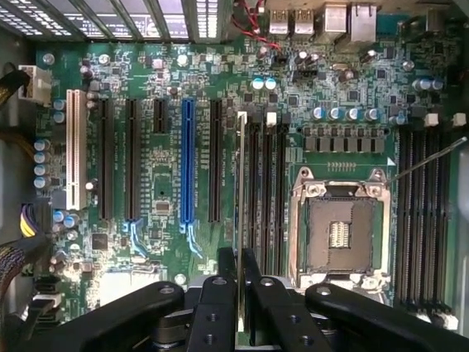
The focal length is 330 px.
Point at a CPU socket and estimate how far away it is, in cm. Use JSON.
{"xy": [342, 226], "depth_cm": 24.6}
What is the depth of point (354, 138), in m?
0.241
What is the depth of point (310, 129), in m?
0.244
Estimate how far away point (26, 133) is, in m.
0.238
